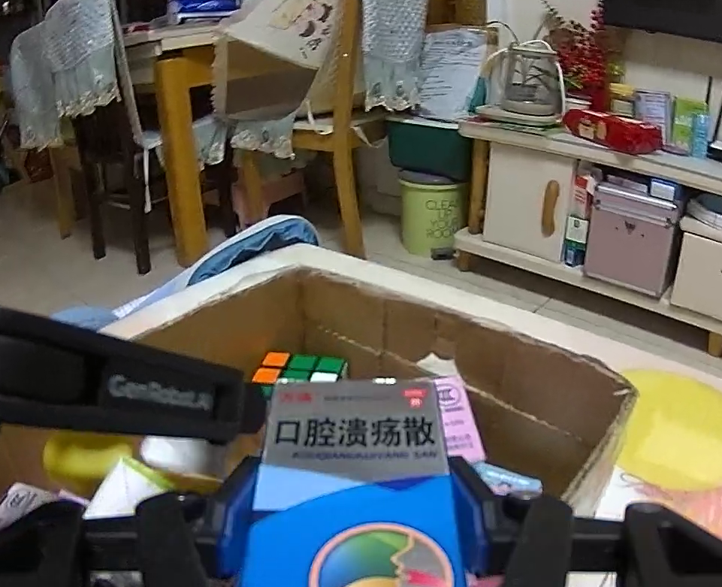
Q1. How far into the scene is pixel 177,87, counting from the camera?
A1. 1387 mm

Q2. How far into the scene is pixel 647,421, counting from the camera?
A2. 327 mm

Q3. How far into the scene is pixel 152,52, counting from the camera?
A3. 1327 mm

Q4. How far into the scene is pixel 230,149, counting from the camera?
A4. 1621 mm

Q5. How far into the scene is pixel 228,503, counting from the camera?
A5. 99 mm

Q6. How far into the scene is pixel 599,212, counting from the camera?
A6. 1145 mm

